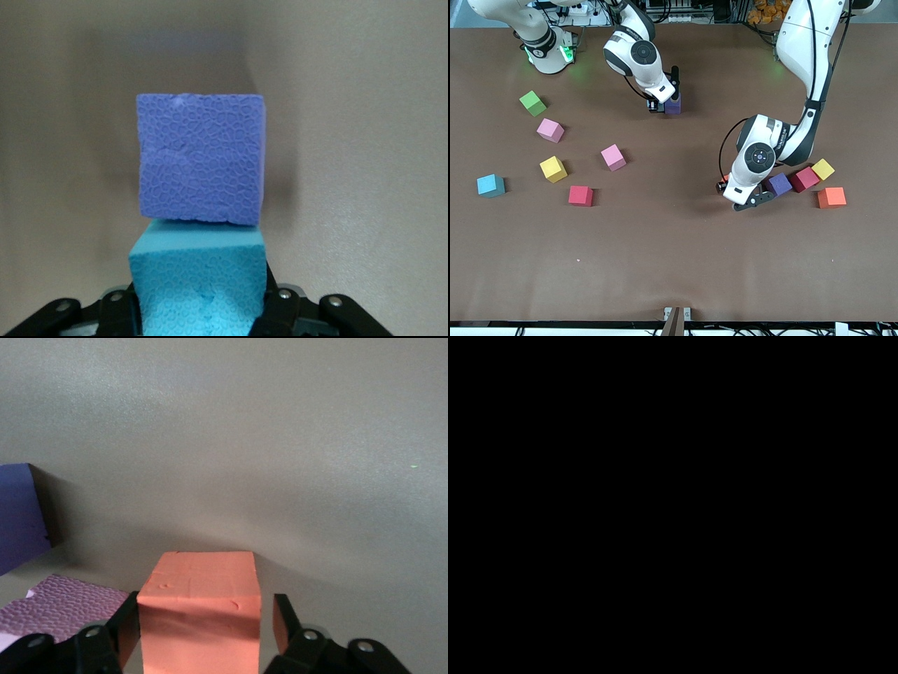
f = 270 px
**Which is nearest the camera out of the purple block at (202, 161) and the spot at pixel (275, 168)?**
the purple block at (202, 161)

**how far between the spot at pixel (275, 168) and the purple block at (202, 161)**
approximately 2.9 inches

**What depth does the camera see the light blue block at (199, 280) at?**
approximately 4.7 inches

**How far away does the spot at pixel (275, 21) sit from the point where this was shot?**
approximately 6.5 inches

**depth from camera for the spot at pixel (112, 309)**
approximately 4.1 inches

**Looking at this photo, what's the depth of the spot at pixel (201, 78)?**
approximately 7.0 inches

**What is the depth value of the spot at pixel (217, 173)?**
approximately 4.5 inches

